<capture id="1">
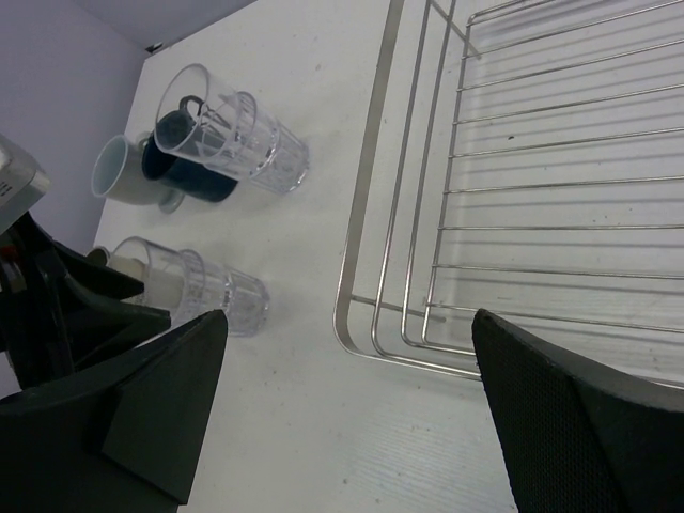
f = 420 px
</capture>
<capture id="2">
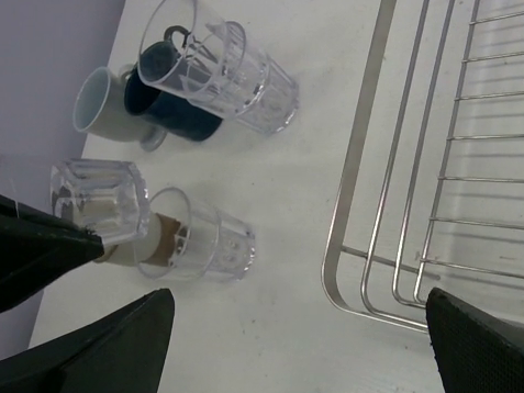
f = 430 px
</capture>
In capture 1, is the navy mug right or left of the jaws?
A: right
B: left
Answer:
B
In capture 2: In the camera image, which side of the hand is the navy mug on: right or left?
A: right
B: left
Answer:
B
